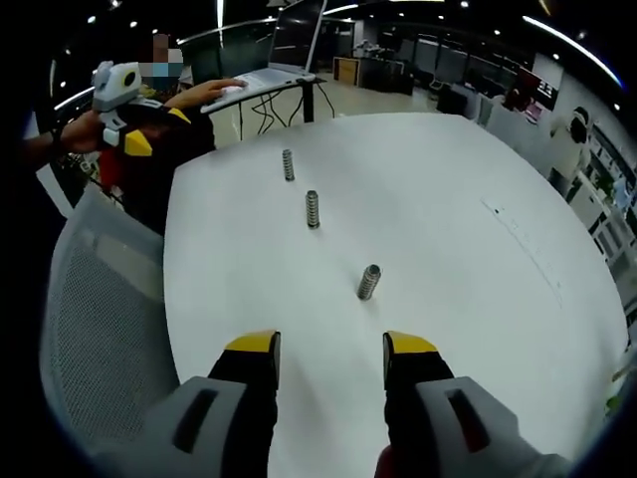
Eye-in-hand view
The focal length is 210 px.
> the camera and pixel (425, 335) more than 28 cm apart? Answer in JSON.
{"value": false}
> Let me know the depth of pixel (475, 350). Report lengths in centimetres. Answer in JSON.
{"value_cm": 18.0}
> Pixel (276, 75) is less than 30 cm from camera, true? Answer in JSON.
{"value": false}
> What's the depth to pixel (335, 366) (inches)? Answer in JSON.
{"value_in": 7.2}
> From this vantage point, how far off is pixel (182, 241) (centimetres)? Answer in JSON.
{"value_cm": 27.5}
